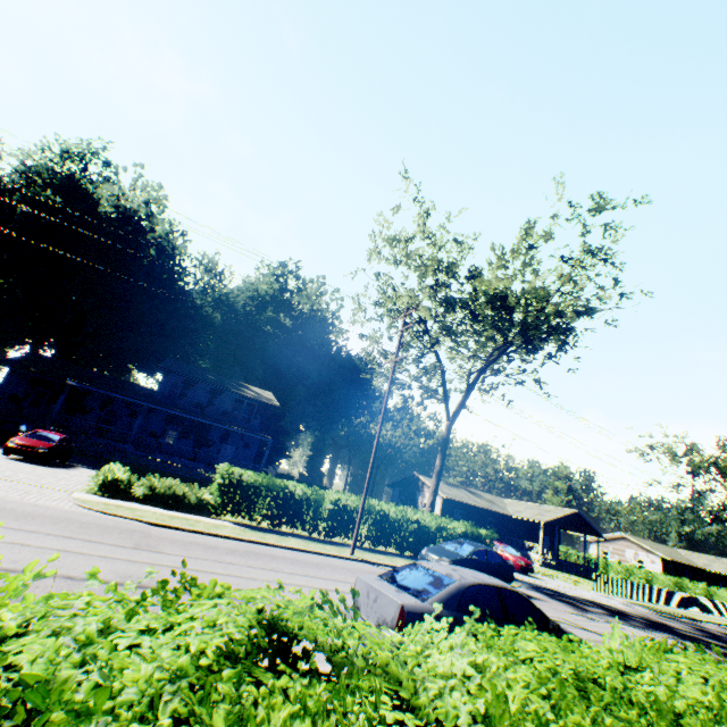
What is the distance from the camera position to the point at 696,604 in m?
31.7

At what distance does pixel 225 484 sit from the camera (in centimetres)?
1622

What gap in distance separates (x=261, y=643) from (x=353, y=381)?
55.3 meters

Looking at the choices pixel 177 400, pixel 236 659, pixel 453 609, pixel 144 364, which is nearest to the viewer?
pixel 236 659

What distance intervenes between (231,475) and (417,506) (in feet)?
104

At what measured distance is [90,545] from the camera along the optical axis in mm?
8195

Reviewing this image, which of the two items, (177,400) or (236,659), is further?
(177,400)

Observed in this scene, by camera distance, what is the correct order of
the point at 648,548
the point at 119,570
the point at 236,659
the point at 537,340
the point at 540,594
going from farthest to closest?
the point at 648,548, the point at 537,340, the point at 540,594, the point at 119,570, the point at 236,659

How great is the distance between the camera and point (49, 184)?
41.2 meters

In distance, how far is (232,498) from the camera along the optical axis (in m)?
16.2

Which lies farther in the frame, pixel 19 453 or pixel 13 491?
pixel 19 453

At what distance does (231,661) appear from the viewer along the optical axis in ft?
5.29

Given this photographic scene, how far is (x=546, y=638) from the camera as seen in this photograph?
2.87 meters

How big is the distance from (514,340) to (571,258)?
258 inches

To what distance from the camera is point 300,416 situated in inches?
2451

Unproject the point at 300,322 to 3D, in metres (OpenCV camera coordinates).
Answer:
(-9.96, -6.55, 57.44)

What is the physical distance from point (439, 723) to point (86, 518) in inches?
468

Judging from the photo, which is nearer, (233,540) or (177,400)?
(233,540)

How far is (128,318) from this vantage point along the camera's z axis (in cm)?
4703

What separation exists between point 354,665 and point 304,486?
17.8 meters

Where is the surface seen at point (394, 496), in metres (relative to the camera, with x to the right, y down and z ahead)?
(4.12, 17.62, 48.00)

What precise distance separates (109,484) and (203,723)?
663 inches

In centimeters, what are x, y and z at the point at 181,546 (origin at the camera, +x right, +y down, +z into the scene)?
(-506, 509, 1009)
